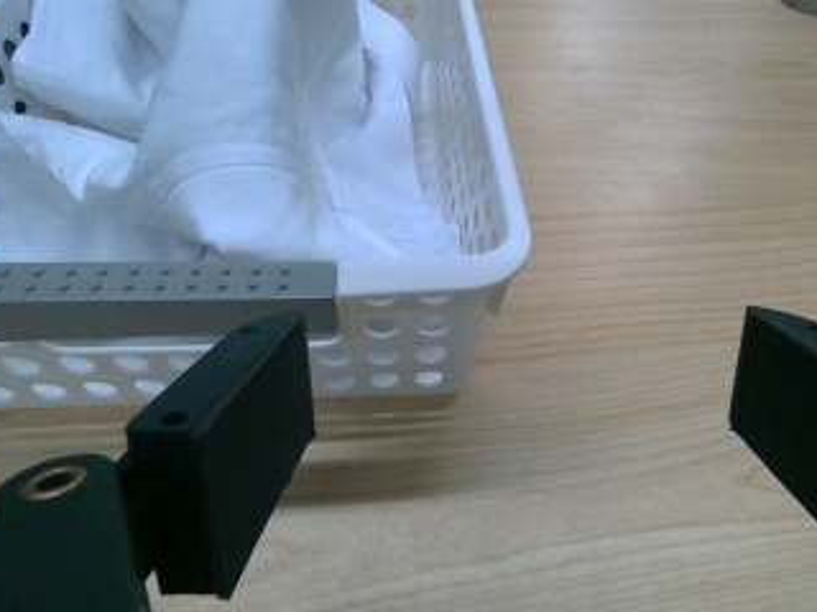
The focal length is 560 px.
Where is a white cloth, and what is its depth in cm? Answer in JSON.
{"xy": [236, 159], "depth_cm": 14.0}
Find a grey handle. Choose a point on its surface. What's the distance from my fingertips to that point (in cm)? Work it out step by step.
Where the fingertips would meet: at (512, 342), depth ≈ 11.4 cm
Grey handle: at (8, 302), depth ≈ 11.0 cm
Ahead = object depth − fingertip depth = 11.0 − 11.4 = -0.4 cm
Right of the fingertips ≈ -10.1 cm
Down from the fingertips ≈ -0.8 cm
Total distance = √(ahead² + right² + down²) = √((-0.4)² + (-10.1)² + (-0.8)²) = 10.1 cm
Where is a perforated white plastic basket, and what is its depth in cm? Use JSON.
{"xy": [399, 314], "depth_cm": 14.6}
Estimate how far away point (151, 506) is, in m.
0.06
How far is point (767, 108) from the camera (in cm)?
34.5
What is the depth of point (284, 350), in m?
0.09
